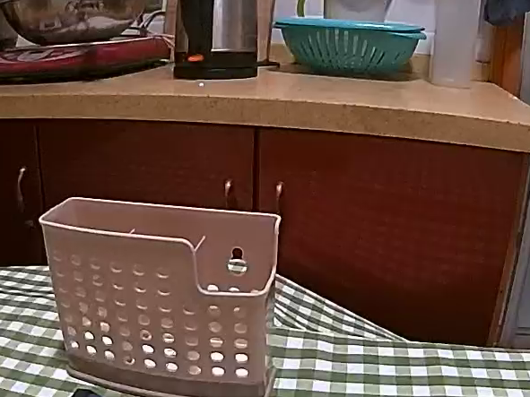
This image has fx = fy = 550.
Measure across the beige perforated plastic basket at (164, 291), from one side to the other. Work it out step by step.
Real size ~ 15.7 cm
Opposite edges: (147, 395), (164, 205)
Size in the image = sqrt((164 - 147)**2 + (395 - 205)**2) = 191 px
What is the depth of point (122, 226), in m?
0.436
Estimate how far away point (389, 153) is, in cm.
72.4
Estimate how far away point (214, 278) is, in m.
0.446
